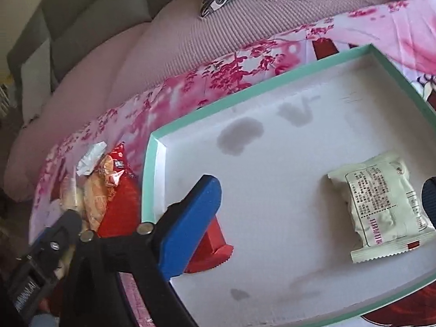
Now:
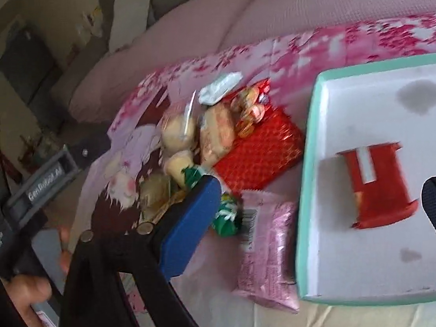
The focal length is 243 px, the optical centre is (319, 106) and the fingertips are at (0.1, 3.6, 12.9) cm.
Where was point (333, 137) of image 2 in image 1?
[169, 190]
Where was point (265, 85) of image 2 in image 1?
[119, 150]
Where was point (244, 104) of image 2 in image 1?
[105, 172]
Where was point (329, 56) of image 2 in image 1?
[170, 108]
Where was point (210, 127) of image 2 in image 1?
[88, 196]
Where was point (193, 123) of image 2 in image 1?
[80, 194]
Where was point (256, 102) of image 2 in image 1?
[115, 167]
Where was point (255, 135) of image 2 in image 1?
[115, 199]
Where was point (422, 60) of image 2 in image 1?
[239, 97]
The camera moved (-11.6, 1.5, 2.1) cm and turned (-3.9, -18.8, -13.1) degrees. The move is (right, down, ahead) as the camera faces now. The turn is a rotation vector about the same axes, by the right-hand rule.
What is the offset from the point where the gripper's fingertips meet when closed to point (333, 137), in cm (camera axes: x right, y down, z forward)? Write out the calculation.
Match in image 1: (169, 190)
Lens distortion: too large to triangulate
Depth: about 24.9 cm
Right of the camera = (x - centre x) * depth / focal length = (333 - 319) * 24.9 / 243 = 1.4 cm
Down from the camera = (y - centre y) * depth / focal length = (137 - 106) * 24.9 / 243 = 3.2 cm
Offset = (right, down, depth) - fingertips = (1.4, 3.2, 24.9) - (0.1, 3.6, 12.9) = (1.3, -0.4, 12.0) cm
Between the fingers? no
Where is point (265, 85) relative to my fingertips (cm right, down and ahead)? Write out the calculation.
Match in image 1: (119, 150)
Lens distortion: too large to triangulate
Depth: about 29.5 cm
Right of the camera: about -6.7 cm
Down from the camera: about -2.6 cm
Offset = (right, down, depth) - fingertips = (-6.7, -2.6, 29.5) - (0.1, 3.6, 12.9) = (-6.8, -6.2, 16.6) cm
Between the fingers? no
